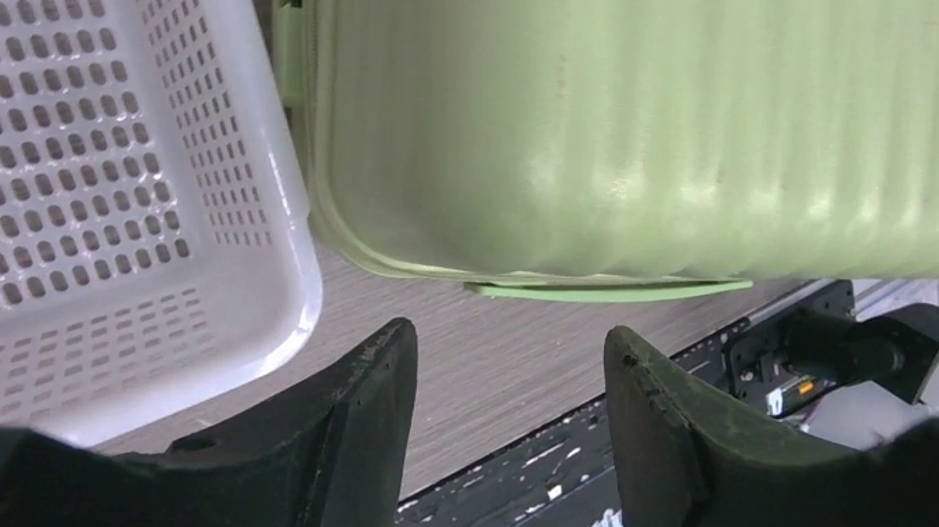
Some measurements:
fingertips to the white perforated basket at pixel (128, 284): 25.9 centimetres
